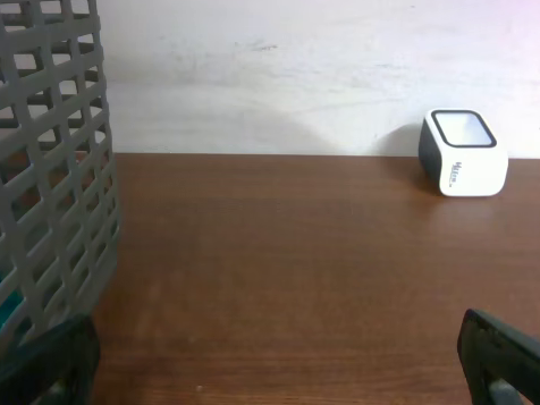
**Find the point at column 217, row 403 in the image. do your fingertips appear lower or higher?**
Higher.

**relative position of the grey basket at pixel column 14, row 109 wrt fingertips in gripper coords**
Left by 139 mm, up by 32 mm, forward by 121 mm.

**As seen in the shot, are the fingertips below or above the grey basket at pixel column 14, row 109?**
Below.

